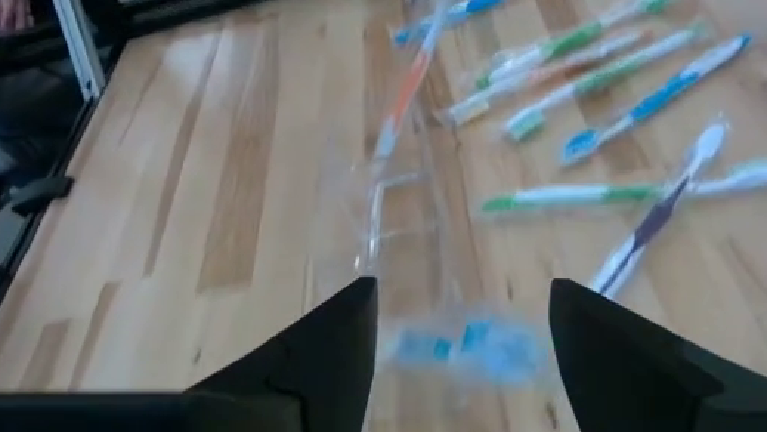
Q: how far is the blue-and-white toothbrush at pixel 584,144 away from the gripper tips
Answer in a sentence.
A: It's 25.9 cm.
